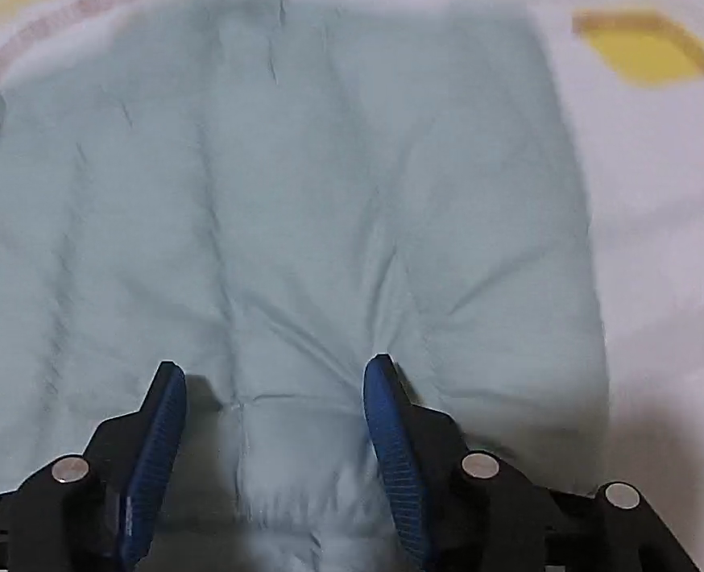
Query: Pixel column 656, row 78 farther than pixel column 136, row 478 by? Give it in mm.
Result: 127
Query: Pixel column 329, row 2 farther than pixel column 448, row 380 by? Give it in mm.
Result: 110
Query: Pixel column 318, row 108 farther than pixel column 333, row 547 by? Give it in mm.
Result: 79
